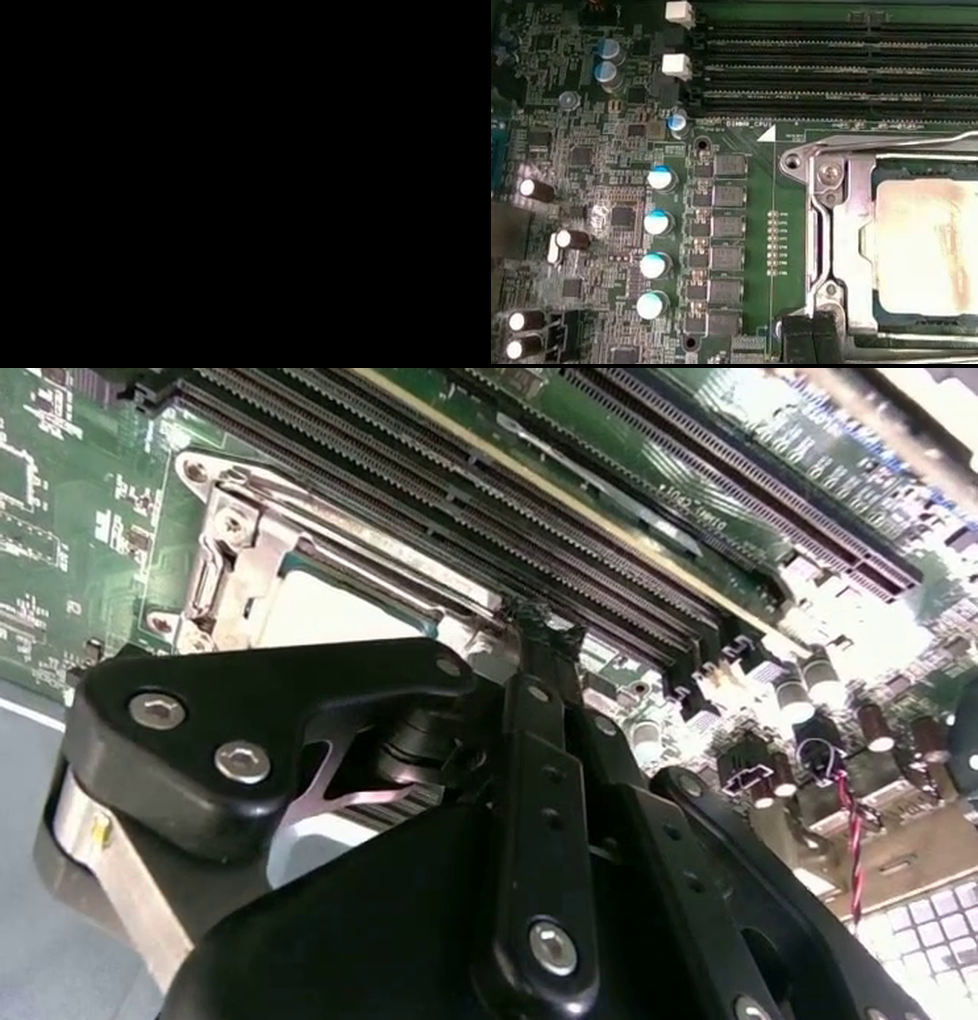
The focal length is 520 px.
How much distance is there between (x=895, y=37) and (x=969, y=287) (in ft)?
0.29

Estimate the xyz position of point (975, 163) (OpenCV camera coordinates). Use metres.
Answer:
(0.083, -0.006, 0.172)

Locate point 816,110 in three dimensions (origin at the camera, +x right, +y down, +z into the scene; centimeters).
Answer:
(2.9, -2.6, 18.3)

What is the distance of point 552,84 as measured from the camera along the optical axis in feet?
0.64

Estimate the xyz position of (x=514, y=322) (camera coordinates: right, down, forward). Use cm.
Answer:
(-6.6, 4.3, 16.9)

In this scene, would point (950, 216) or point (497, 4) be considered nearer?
point (950, 216)

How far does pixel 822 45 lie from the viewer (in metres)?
0.19

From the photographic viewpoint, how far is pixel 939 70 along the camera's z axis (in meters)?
0.18

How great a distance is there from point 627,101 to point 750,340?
0.306 ft

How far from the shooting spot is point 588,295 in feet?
0.59

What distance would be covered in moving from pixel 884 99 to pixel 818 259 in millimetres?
62

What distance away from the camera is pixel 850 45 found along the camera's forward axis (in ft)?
0.61

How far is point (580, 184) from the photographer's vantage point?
187mm

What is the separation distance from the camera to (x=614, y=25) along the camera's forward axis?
0.20 meters

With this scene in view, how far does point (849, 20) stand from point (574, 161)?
4.42 inches

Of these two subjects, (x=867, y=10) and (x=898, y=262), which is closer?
(x=898, y=262)

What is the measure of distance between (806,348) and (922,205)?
0.06m

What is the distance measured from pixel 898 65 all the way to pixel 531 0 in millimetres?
142

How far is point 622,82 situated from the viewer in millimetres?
192

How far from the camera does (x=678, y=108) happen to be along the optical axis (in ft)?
0.60
